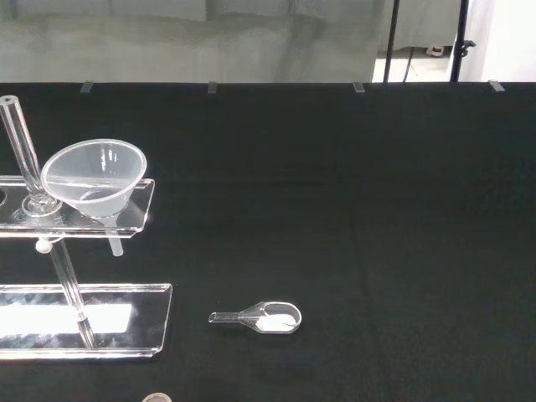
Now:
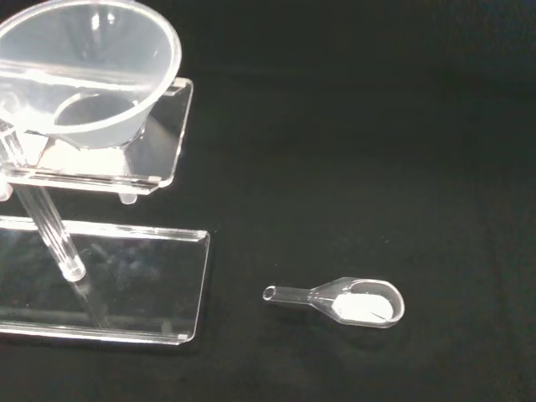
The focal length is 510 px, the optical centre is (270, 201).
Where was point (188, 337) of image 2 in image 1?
[158, 348]
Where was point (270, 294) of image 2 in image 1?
[213, 317]
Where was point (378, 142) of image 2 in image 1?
[289, 220]
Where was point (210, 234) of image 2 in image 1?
[172, 286]
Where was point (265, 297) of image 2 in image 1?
[209, 320]
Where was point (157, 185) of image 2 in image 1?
[135, 231]
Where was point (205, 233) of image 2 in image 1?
[169, 285]
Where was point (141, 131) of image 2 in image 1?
[125, 207]
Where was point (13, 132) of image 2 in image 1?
[57, 211]
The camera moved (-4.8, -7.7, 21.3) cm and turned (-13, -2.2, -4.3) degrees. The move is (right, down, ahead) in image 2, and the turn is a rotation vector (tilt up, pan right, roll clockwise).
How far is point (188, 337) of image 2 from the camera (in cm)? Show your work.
In image 1: (158, 348)
Lens distortion: small
With the camera's turn undone = (158, 348) rotated by (13, 2.2, 4.3) degrees = (176, 220)
Parallax in y = 220 − 337 = -117 px
Pixels from centre = 220 − 201 = 19 px
Depth = (focal length × move down − pixels from centre × move ahead) / parallax = (510 × (-7.7) − 19 × 21.3) / (-117) = (-3927 − 404.7) / (-117) = -4331.7 / (-117) = 37.0 cm
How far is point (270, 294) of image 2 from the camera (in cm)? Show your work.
In image 1: (213, 317)
Lens distortion: small
With the camera's turn undone = (213, 317) rotated by (13, 2.2, 4.3) degrees = (230, 196)
Parallax in y = 196 − 294 = -98 px
Pixels from centre = 196 − 201 = -5 px
Depth = (focal length × move down − pixels from centre × move ahead) / parallax = (510 × (-7.7) − (-5) × 21.3) / (-98) = (-3927 − (-106.5)) / (-98) = -3820.5 / (-98) = 39.0 cm
